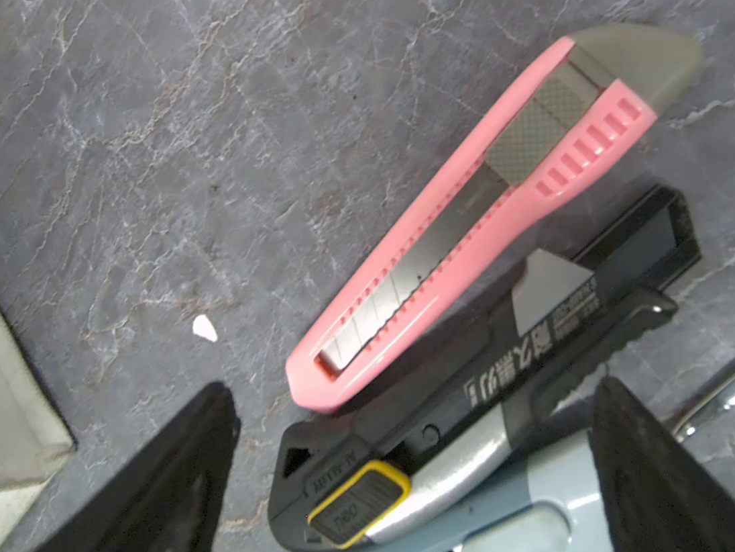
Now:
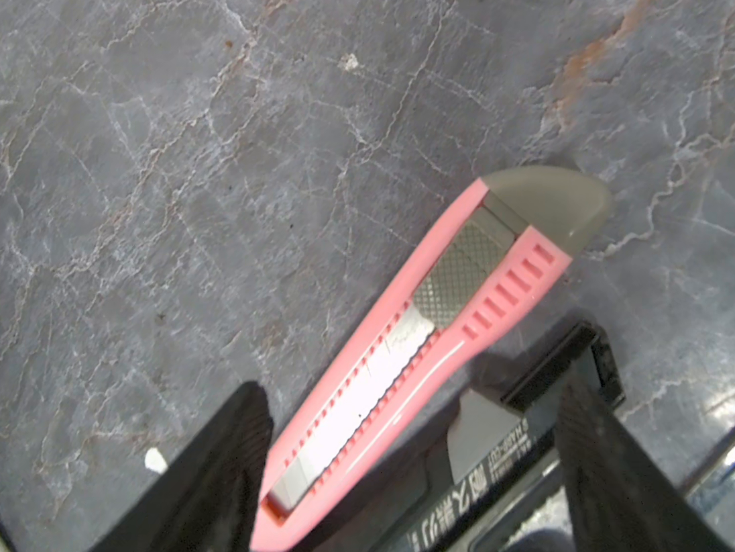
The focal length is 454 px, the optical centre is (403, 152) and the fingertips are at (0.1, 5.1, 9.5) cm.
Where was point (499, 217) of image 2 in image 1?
[584, 71]
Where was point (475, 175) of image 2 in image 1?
[554, 39]
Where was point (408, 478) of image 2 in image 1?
[470, 332]
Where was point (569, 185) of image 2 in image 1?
[658, 42]
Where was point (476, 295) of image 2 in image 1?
[553, 152]
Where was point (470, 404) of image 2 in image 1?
[537, 263]
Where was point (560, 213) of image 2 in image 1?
[648, 70]
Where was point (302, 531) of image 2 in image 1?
[356, 385]
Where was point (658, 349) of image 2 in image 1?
out of view
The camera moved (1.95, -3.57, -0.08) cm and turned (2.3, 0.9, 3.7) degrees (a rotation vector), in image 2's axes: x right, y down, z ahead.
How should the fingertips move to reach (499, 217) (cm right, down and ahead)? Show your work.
Same point in image 1: (584, 71)
Lens distortion: small
Without the rotation = (584, 71) rotated by (-2.3, -0.9, -3.7) degrees = (570, 79)
Shift in y = 79 - 217 = -138 px
Pixels from centre = 79 - 152 = -73 px
Depth = (focal length * move down - pixels from centre * move ahead) / shift = (454 * (-3.57) - (-73) * (-0.08)) / (-138) = (-1620.78 - 5.84) / (-138) = -1626.62 / (-138) = 11.8 cm
Right of the camera = (x - centre x) * depth / focal length = (499 - 403) * 11.8 / 454 = 2.5 cm
Down from the camera = (y - centre y) * depth / focal length = (217 - 152) * 11.8 / 454 = 1.7 cm
Offset = (right, down, depth) - fingertips = (2.5, 1.7, 11.8) - (0.1, 5.1, 9.5) = (2.4, -3.4, 2.3) cm
Between the fingers? no
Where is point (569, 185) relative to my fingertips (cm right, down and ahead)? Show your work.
Same point in image 1: (658, 42)
Lens distortion: small
Without the rotation = (658, 42) rotated by (-2.3, -0.9, -3.7) degrees = (639, 46)
Shift in y = 46 - 185 = -139 px
Pixels from centre = 46 - 152 = -106 px
Depth = (focal length * move down - pixels from centre * move ahead) / shift = (454 * (-3.57) - (-106) * (-0.08)) / (-139) = (-1620.78 - 8.48) / (-139) = -1629.26 / (-139) = 11.7 cm
Right of the camera = (x - centre x) * depth / focal length = (569 - 403) * 11.7 / 454 = 4.3 cm
Down from the camera = (y - centre y) * depth / focal length = (185 - 152) * 11.7 / 454 = 0.9 cm
Offset = (right, down, depth) - fingertips = (4.3, 0.9, 11.7) - (0.1, 5.1, 9.5) = (4.2, -4.2, 2.2) cm
Between the fingers? no
